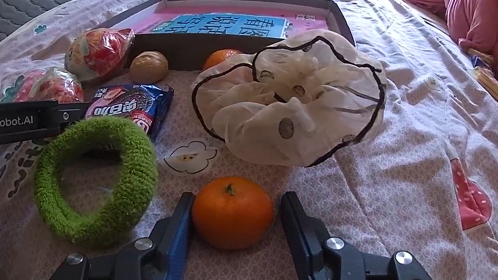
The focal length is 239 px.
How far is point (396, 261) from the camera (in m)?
0.06
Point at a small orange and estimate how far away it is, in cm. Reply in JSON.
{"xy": [233, 211], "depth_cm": 9.6}
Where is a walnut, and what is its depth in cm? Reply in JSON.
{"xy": [149, 66], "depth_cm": 17.7}
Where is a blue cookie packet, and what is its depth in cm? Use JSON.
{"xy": [130, 107], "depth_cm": 14.5}
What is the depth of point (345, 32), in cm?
21.8
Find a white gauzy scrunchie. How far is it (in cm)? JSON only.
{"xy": [292, 106], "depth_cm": 10.5}
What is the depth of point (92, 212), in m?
0.11
